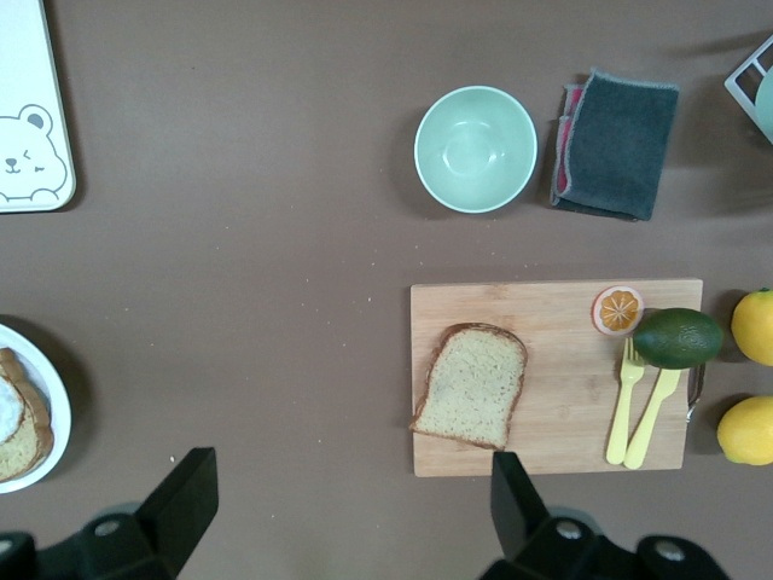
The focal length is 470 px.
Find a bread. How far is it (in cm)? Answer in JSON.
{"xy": [468, 401], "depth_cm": 53.5}
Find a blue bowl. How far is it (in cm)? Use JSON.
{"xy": [476, 138], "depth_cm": 48.8}
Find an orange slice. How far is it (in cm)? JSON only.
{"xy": [619, 307], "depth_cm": 52.4}
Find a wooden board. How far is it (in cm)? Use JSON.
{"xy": [562, 417], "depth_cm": 55.7}
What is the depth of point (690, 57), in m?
0.486
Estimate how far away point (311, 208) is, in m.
0.521
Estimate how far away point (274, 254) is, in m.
0.532
